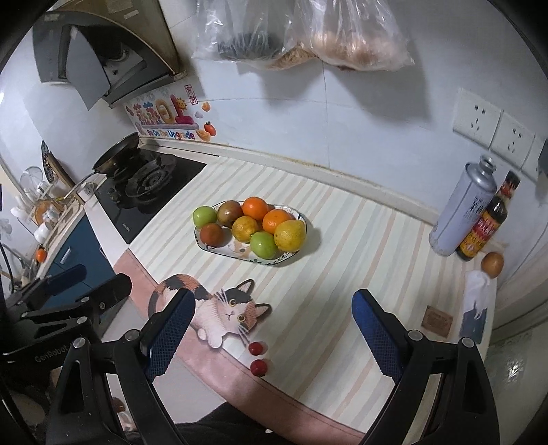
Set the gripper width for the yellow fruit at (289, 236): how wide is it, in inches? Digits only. 2.5
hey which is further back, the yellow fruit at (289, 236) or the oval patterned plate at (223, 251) oval patterned plate
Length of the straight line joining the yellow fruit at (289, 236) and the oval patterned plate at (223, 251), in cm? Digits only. 17.0
